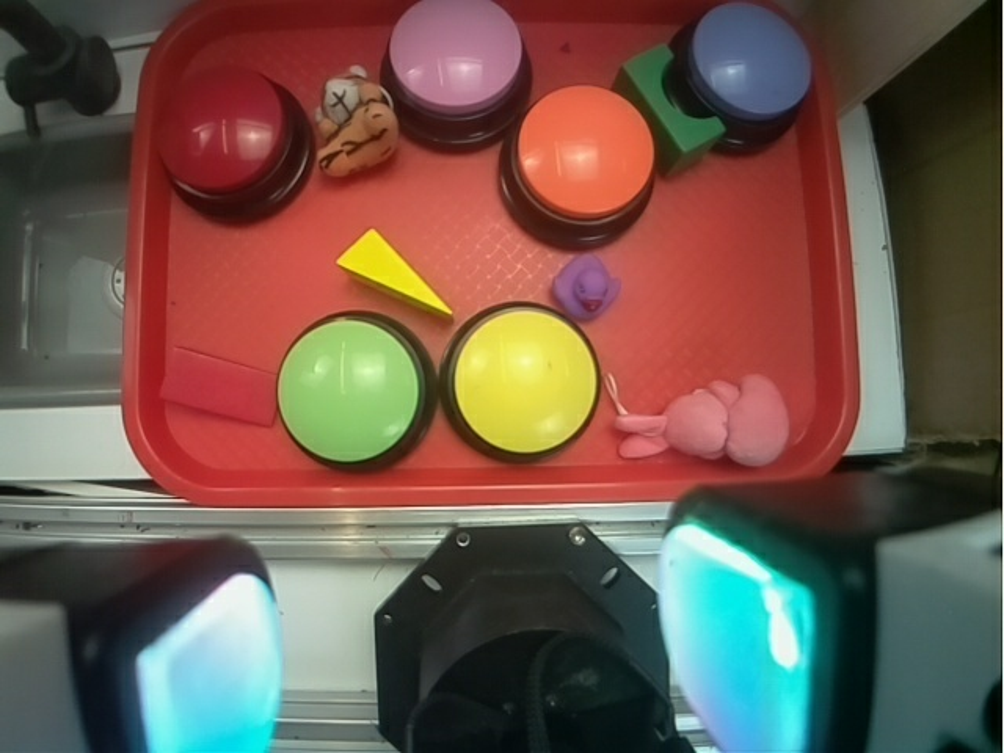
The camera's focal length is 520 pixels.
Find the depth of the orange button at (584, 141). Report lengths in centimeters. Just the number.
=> 26.2
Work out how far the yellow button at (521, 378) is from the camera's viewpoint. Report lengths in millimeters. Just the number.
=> 254
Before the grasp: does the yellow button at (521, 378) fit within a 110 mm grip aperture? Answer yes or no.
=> yes
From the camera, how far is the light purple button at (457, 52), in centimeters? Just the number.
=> 26.4
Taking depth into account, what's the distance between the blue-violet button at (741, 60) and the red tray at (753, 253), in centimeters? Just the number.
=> 10.4
